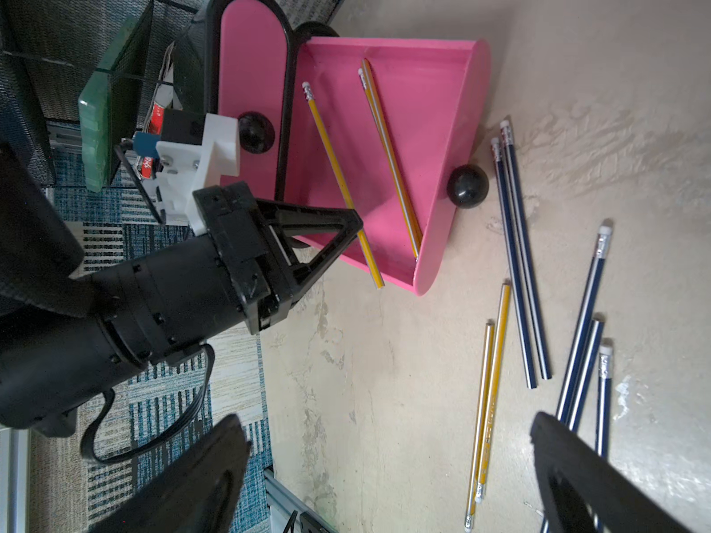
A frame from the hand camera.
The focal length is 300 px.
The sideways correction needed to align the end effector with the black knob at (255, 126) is 0.112 metres to the left.
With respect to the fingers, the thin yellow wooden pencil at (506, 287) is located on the right.
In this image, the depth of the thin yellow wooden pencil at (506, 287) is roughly 0.249 metres.
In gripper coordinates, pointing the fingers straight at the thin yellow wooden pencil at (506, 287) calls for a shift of 0.097 metres to the right and 0.040 metres down.
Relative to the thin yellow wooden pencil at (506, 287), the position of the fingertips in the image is lower.
